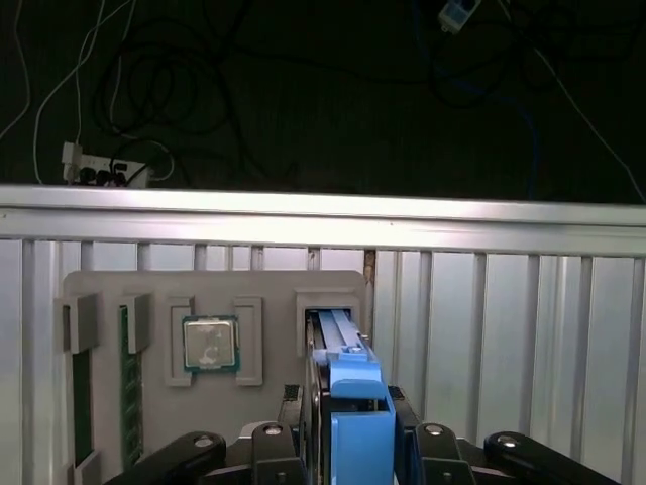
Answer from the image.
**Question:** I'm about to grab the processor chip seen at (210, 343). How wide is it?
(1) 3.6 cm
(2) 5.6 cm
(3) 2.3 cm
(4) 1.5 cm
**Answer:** 1

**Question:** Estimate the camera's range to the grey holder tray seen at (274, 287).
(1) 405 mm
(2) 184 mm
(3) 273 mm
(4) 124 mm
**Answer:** 3

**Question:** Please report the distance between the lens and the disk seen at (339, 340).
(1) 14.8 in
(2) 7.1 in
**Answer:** 2

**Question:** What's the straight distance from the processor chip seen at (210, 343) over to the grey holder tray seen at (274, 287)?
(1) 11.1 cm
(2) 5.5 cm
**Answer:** 2

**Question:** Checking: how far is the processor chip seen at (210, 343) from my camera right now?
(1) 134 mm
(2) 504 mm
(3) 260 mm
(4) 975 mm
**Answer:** 3

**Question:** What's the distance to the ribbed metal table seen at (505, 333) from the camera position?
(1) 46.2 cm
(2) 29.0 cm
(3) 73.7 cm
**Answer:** 2

